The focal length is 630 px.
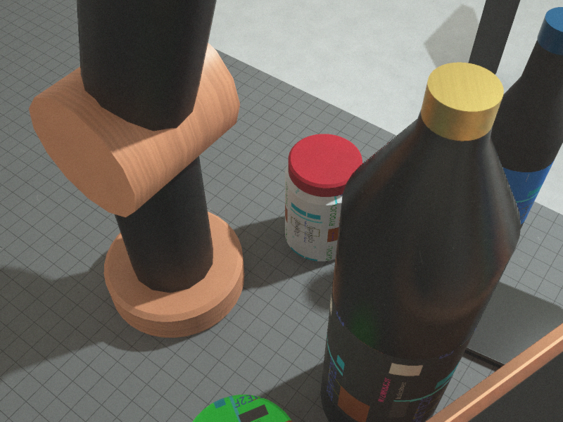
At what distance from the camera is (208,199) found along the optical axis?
0.620 meters

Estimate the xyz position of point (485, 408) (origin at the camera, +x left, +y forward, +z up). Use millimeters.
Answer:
(-101, 312, -98)

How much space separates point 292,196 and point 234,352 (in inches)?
5.37

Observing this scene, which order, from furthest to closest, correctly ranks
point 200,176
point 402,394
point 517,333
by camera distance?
point 517,333 > point 200,176 > point 402,394

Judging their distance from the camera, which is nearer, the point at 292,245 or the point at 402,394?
the point at 402,394

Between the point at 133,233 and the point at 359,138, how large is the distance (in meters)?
0.303

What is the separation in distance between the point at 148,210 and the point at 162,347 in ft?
0.478

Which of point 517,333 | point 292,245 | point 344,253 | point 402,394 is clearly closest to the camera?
point 344,253

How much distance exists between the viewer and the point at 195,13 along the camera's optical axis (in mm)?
295

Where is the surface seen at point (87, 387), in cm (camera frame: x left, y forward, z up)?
(15.4, 49.9, -14.0)

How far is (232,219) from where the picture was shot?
605 millimetres

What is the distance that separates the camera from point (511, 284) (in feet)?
1.830

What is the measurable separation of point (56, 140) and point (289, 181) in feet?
0.639

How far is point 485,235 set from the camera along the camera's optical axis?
28.1cm

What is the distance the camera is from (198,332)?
52.4cm

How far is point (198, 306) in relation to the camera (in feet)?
1.657

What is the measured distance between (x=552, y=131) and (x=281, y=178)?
266 millimetres

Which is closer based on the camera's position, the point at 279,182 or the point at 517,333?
the point at 517,333

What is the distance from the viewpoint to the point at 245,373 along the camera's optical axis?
0.506 meters

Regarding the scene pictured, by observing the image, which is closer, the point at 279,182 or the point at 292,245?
the point at 292,245

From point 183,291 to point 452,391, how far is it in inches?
9.01

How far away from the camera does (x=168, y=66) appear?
32.0cm

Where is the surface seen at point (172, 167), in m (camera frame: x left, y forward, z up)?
(0.067, 0.389, 0.027)
